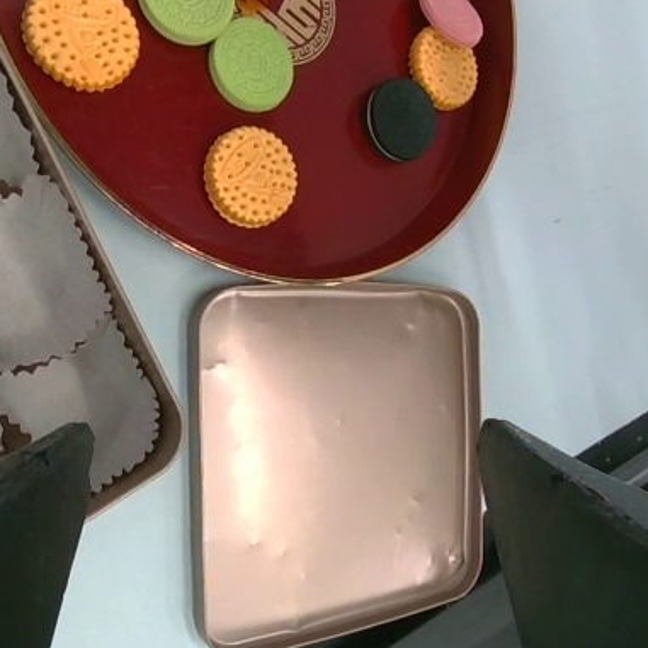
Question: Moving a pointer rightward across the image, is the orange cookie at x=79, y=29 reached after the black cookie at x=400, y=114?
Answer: no

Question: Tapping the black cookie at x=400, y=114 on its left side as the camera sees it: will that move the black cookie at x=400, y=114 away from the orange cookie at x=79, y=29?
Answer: yes

